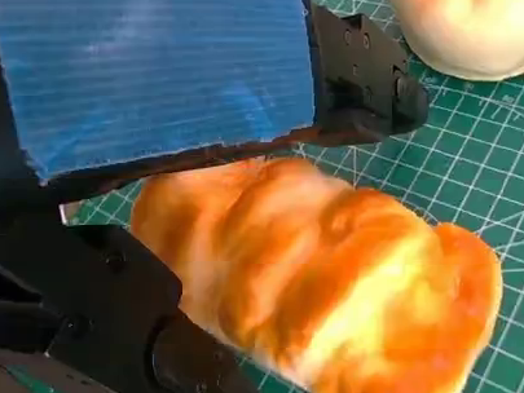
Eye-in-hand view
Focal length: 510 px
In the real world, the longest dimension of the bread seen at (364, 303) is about 109 millimetres.
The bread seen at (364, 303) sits 124 millimetres from the camera.
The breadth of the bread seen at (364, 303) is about 55 millimetres.
